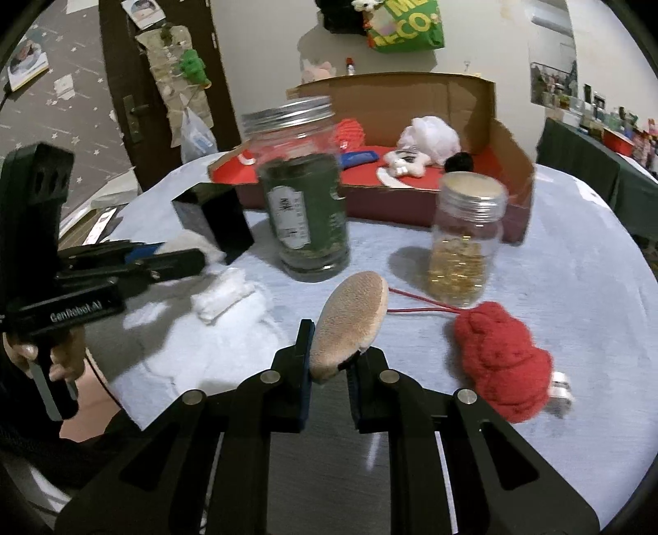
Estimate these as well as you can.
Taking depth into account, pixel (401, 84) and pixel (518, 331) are 40.3 centimetres apart.
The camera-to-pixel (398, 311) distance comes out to 15.4 centimetres.
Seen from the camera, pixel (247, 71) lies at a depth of 117.6 centimetres.
